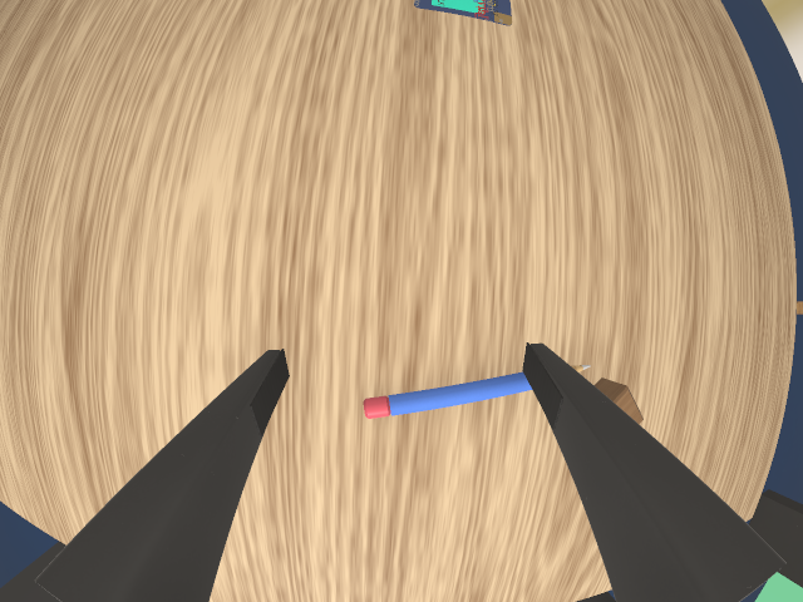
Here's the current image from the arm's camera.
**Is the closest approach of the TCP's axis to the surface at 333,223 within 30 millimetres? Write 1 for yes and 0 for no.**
0

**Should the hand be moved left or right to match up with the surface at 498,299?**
Right.

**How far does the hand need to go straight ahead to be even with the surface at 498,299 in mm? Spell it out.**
Eighteen millimetres.

